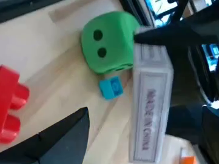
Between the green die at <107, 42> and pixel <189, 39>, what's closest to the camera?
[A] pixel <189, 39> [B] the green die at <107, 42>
A
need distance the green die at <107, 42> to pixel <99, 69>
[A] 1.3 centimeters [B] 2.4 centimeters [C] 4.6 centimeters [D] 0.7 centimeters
C
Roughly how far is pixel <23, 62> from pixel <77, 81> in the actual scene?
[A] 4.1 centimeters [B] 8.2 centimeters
B
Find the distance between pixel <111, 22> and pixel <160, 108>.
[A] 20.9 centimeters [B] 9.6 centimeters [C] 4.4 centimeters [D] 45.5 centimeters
A
